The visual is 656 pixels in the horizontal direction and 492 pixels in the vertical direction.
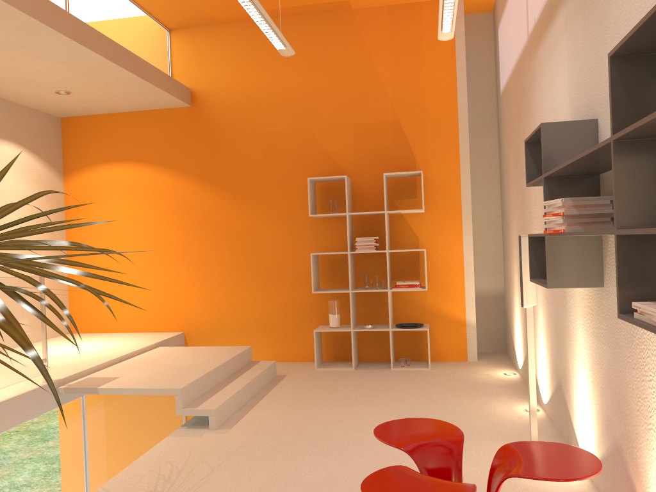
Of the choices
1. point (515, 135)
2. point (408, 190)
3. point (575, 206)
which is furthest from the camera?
point (408, 190)

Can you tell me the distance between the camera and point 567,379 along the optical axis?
346cm

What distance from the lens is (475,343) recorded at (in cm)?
601

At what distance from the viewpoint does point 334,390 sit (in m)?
5.07

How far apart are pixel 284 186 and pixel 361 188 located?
2.83 ft

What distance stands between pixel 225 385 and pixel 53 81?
3.29m

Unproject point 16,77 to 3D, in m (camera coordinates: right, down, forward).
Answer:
(-2.86, -1.55, 5.21)

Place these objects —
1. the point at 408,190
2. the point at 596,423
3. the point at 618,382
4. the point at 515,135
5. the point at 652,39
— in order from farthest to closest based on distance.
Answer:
1. the point at 408,190
2. the point at 515,135
3. the point at 596,423
4. the point at 618,382
5. the point at 652,39

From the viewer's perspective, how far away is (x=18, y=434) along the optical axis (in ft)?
13.0

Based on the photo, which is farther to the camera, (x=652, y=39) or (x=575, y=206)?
(x=575, y=206)

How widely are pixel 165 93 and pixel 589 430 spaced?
4991mm

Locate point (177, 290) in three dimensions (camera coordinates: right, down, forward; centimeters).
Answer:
(-175, 52, 659)

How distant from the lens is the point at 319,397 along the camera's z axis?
15.9 feet

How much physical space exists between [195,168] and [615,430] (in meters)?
5.16

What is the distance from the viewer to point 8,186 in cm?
592

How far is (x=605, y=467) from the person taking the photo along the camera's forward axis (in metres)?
2.76

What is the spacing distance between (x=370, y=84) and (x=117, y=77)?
2583 mm

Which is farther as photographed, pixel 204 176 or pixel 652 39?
pixel 204 176

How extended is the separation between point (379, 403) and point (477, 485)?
162 centimetres

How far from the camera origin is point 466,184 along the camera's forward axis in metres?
6.00

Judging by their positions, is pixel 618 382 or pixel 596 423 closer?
pixel 618 382

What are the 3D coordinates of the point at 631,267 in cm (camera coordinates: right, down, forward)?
(90, 6, 168)

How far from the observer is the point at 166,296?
6612mm
